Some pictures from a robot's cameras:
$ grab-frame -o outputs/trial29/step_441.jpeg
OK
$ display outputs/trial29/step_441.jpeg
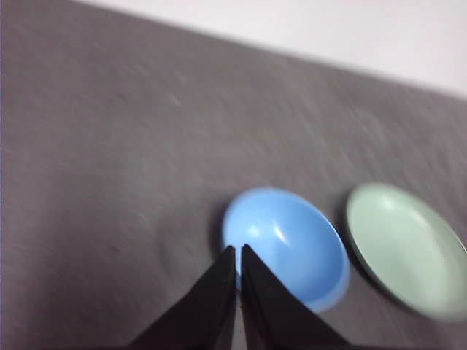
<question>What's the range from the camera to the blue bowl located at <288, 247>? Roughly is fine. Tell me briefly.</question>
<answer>About 39 centimetres.</answer>
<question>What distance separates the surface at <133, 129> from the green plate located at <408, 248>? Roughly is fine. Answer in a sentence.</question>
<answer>That's roughly 41 centimetres.</answer>
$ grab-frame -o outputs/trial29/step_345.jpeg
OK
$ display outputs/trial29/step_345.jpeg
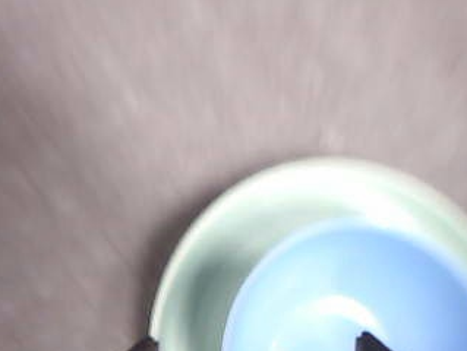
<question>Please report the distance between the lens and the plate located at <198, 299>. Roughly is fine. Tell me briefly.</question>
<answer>About 33 centimetres from the camera.</answer>
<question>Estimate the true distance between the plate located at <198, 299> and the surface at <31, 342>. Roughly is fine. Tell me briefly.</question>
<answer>Just about 8 centimetres.</answer>
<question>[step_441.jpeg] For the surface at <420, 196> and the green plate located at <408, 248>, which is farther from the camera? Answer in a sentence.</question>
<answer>My answer is the surface at <420, 196>.</answer>
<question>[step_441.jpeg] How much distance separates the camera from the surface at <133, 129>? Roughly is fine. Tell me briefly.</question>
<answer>About 44 centimetres from the camera.</answer>
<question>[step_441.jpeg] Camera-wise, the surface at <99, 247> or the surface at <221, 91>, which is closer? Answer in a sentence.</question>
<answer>The nearer one is the surface at <99, 247>.</answer>
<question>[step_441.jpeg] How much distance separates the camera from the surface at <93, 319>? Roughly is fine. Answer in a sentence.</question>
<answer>The camera is 28 centimetres from the surface at <93, 319>.</answer>
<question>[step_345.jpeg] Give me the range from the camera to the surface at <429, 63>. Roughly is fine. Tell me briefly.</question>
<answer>Somewhere near 42 centimetres.</answer>
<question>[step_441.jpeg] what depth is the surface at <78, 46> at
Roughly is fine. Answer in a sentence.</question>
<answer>That's 51 centimetres.</answer>
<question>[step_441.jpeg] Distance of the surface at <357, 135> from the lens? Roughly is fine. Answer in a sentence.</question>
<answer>It's 63 centimetres away.</answer>
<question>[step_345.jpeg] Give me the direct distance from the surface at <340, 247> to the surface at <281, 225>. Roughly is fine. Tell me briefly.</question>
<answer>Approximately 3 centimetres.</answer>
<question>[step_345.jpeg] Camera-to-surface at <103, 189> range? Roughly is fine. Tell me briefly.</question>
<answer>About 35 centimetres from the camera.</answer>
